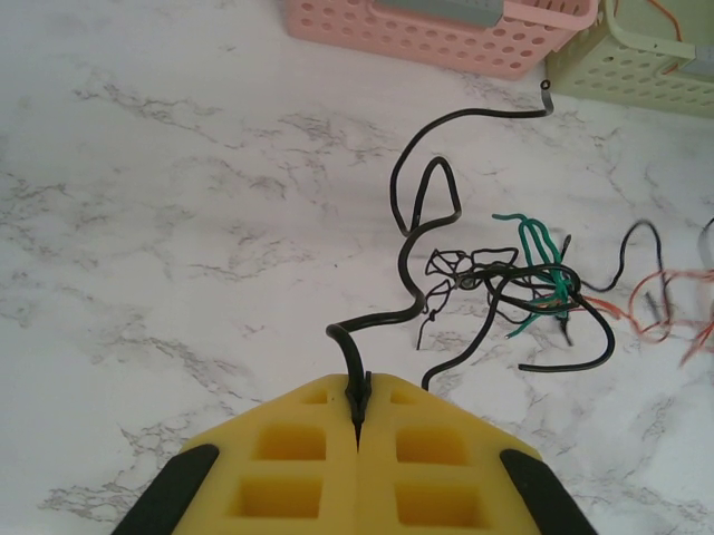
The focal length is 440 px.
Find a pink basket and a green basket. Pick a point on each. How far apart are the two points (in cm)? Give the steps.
Pink basket: at (533, 28), depth ≈ 28.4 cm
Green basket: at (628, 60), depth ≈ 30.8 cm
Offset in the image plane ≈ 7.8 cm
Depth offset = 30.8 - 28.4 = 2.4 cm
Total distance = sqrt(offset in the image plane^2 + depth offset^2) = sqrt(7.8^2 + 2.4^2) = 8.2 cm
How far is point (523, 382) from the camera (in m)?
0.313
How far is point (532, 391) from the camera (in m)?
0.313
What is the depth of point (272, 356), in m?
0.287
